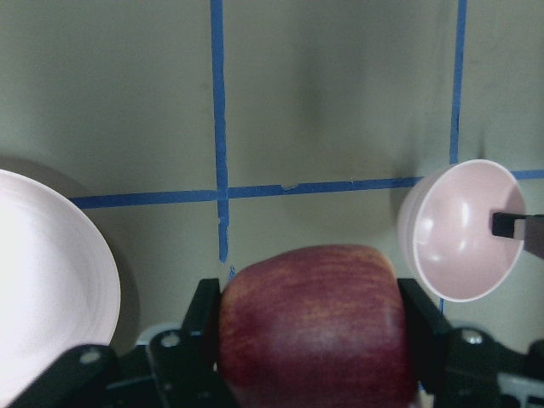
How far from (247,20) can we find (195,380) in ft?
1.02

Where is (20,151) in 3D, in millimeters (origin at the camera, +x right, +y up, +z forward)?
(-188, 39, 299)

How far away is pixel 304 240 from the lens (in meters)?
0.38

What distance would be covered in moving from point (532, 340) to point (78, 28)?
588mm

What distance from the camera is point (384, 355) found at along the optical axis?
0.412 ft

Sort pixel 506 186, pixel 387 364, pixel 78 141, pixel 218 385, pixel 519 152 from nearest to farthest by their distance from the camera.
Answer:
pixel 218 385, pixel 387 364, pixel 78 141, pixel 506 186, pixel 519 152

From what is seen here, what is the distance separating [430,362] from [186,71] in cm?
28.2

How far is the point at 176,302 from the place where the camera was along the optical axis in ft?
1.16

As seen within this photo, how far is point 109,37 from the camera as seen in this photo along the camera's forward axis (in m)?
0.30

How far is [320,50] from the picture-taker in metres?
0.35

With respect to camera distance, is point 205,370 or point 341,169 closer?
point 205,370

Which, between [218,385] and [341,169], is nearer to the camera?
[218,385]

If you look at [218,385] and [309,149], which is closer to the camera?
[218,385]

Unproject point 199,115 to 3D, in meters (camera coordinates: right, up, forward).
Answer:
(-0.060, 0.074, 0.332)

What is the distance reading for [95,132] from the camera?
1.023 feet

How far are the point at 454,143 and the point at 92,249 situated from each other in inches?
13.90

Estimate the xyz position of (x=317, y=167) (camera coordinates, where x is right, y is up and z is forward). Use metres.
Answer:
(0.042, 0.034, 0.369)

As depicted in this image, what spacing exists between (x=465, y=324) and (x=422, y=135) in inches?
12.38

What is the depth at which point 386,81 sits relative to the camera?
1.225 ft

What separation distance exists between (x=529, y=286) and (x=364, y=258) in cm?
42.9

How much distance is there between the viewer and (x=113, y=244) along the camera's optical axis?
0.33 meters

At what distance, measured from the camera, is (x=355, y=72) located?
36.3 cm

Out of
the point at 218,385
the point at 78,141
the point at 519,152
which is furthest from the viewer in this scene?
the point at 519,152
